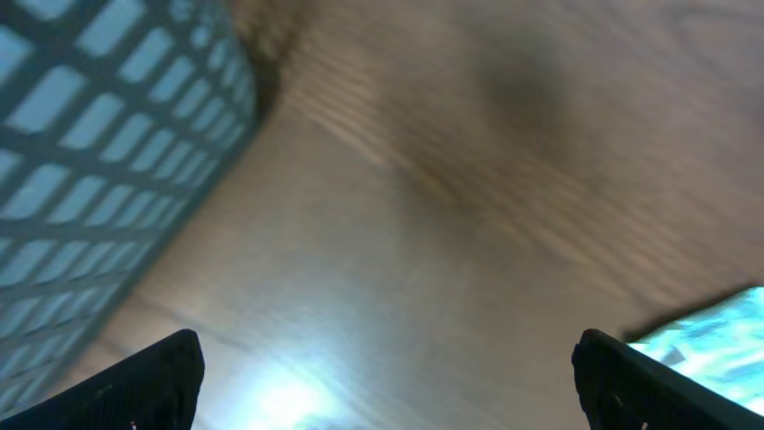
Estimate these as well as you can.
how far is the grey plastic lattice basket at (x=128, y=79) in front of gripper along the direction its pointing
about 0.104m
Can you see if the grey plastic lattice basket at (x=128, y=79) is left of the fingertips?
yes
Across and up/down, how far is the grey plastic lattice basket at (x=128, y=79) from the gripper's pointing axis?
0.111m left / 0.052m up
